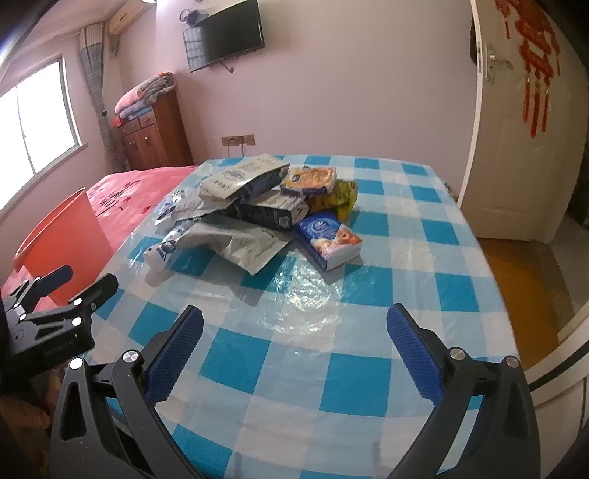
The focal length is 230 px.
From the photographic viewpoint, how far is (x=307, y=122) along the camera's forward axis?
1.40 metres

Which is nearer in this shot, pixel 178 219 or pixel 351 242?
pixel 351 242

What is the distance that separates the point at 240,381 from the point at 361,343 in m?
0.12

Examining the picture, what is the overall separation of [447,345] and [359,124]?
4.672 ft

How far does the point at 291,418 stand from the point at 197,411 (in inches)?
3.32

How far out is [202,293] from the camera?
0.813ft

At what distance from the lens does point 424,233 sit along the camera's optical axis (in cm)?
29.3

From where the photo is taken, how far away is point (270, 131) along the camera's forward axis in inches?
61.55

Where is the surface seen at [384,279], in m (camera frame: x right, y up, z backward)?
(0.101, -0.040, -0.243)

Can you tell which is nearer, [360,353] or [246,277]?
[360,353]

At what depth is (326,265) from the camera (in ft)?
0.82

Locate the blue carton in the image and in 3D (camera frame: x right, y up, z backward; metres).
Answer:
(328,236), at (0.037, 0.009, -0.266)

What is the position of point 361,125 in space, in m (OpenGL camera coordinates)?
(0.416, 0.760, -1.272)

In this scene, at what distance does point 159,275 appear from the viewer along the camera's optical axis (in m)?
0.27

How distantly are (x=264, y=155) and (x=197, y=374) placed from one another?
328 millimetres

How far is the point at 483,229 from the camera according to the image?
1.00m

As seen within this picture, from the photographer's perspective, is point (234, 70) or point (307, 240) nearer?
point (307, 240)

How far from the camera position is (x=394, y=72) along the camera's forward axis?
946 millimetres
